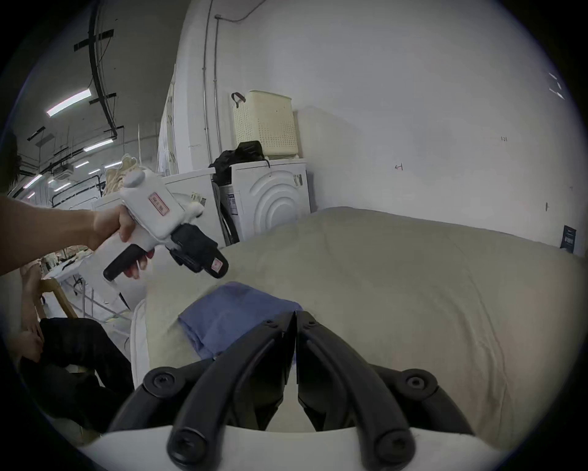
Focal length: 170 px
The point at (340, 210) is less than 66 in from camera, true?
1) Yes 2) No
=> 1)
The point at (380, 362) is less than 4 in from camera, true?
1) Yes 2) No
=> 2)
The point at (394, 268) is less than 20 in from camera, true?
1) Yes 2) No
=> 1)
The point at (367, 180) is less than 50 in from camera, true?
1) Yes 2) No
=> 1)
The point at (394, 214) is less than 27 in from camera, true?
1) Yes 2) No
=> 2)
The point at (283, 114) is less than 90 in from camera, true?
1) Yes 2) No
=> 1)
